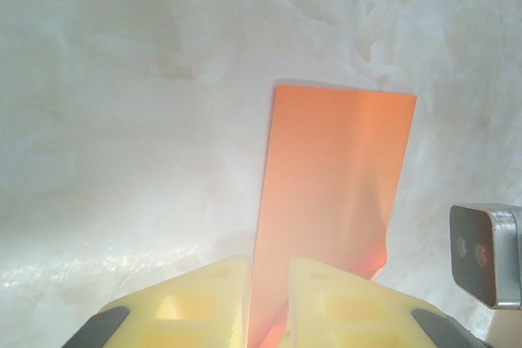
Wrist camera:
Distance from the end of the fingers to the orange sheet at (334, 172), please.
8 cm.
